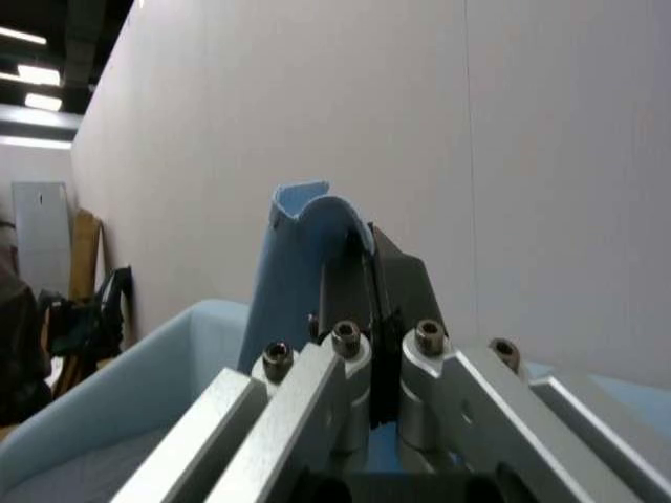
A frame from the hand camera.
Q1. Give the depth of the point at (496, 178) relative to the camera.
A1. 607mm

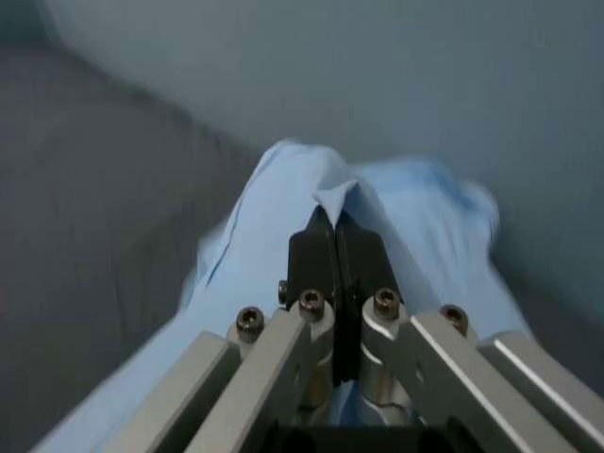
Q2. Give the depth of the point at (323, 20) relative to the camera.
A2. 533mm

